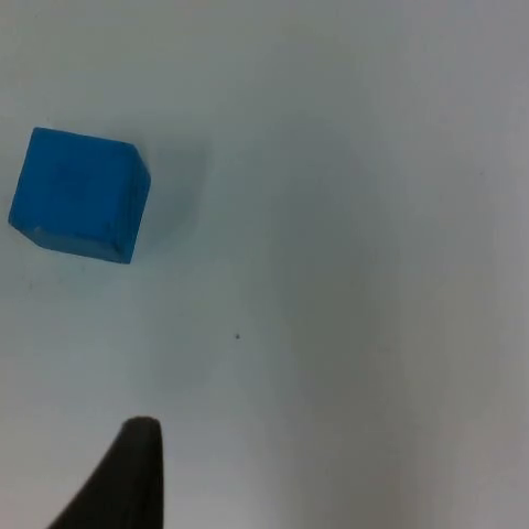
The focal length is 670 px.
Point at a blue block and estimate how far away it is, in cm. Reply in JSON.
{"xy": [83, 190], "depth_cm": 31.2}
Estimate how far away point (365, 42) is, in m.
0.365
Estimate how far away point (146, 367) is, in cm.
34.4
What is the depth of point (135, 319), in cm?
34.9
